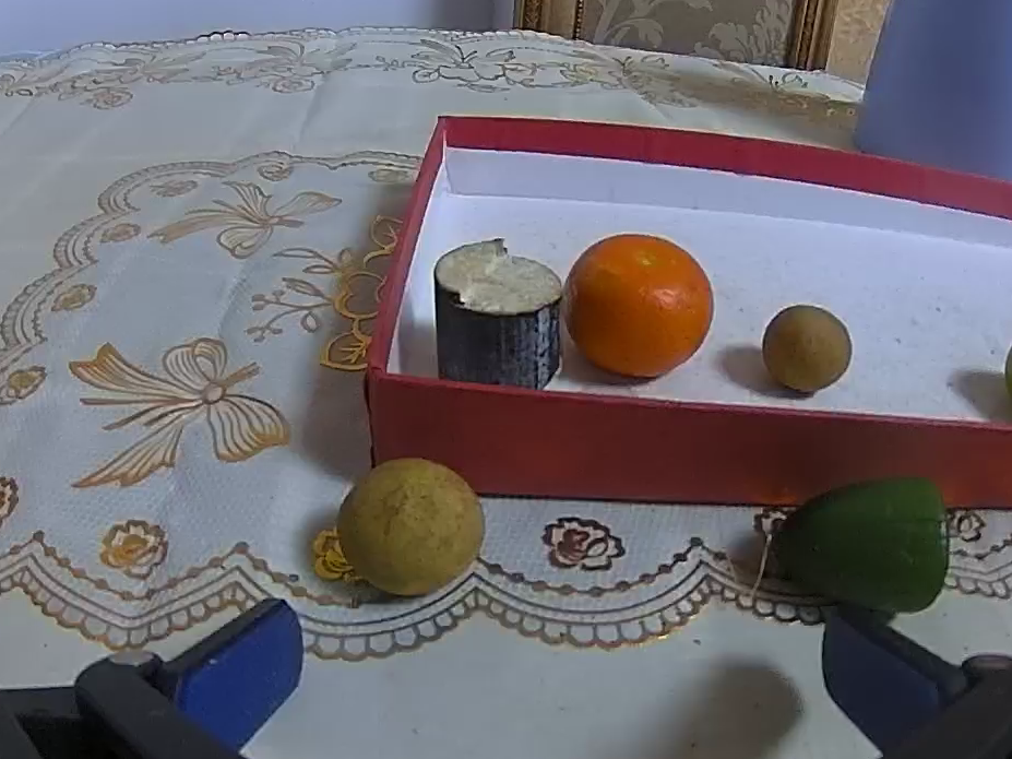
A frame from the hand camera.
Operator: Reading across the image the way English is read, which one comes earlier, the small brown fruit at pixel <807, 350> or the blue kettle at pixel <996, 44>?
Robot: the small brown fruit
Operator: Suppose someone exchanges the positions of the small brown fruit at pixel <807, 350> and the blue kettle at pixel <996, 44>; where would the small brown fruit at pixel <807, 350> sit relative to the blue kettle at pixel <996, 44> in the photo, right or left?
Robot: right
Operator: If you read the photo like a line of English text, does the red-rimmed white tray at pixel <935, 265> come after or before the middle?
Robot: after
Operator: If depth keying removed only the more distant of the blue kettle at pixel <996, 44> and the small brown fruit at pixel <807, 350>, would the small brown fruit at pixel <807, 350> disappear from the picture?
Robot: no
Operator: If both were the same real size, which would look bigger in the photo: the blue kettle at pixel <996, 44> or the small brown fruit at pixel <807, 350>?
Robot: the small brown fruit
